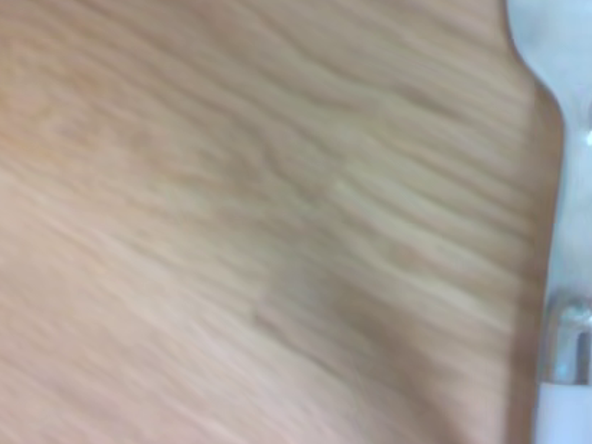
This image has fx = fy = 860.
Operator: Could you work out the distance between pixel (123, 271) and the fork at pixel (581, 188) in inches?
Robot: 3.2 inches
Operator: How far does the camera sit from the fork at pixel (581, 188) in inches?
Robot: 5.6 inches
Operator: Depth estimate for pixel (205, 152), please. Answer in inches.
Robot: 6.1 inches
